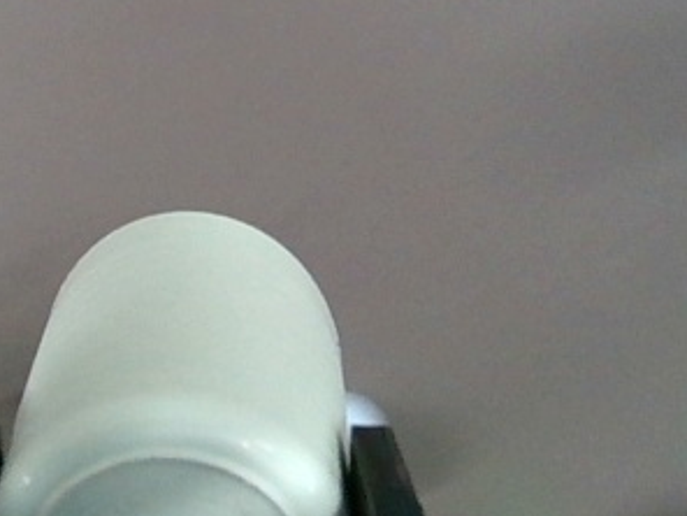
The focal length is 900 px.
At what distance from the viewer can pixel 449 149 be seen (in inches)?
20.70

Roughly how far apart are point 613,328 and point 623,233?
2.48 inches

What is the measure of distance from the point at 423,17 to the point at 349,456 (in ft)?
1.25

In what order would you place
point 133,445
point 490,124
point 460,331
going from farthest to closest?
point 460,331 → point 490,124 → point 133,445

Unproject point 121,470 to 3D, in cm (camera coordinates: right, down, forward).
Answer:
(-3.3, 3.2, 13.4)

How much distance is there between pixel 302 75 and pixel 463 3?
3.78 inches

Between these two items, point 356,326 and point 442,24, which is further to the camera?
point 356,326

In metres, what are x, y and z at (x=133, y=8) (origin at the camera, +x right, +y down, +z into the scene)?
(-0.112, -0.133, 0.461)

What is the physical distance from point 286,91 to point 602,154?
7.49 inches

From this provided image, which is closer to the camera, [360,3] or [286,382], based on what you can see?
[286,382]

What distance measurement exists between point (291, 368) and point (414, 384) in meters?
0.43

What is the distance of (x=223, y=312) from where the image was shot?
6.56 inches

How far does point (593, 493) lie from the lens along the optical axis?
25.07 inches

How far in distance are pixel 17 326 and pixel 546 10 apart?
1.157 feet

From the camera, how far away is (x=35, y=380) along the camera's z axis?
6.17 inches

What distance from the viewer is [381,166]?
1.711ft

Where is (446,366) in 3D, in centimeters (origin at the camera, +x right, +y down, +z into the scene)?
(6.2, 6.5, 58.0)

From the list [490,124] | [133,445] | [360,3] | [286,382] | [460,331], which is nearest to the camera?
[133,445]

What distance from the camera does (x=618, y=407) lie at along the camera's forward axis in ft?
2.02

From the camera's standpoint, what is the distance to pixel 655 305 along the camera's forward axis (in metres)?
0.59

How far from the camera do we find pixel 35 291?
0.51m

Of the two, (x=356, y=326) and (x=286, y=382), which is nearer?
(x=286, y=382)

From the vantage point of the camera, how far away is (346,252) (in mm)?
538
